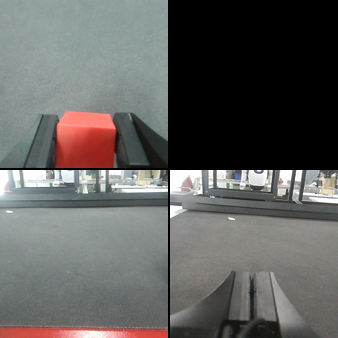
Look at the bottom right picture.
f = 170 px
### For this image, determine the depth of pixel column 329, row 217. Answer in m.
I'd say 0.980 m.

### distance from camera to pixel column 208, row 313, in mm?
It's about 72 mm away.

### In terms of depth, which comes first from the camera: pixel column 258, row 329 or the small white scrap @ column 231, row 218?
The nearer one is pixel column 258, row 329.

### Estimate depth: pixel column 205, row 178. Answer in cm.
Maybe 168.9 cm.

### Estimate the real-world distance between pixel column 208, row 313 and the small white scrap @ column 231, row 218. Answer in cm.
I'd say 80.3 cm.

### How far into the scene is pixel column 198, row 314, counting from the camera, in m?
Looks like 0.071 m.

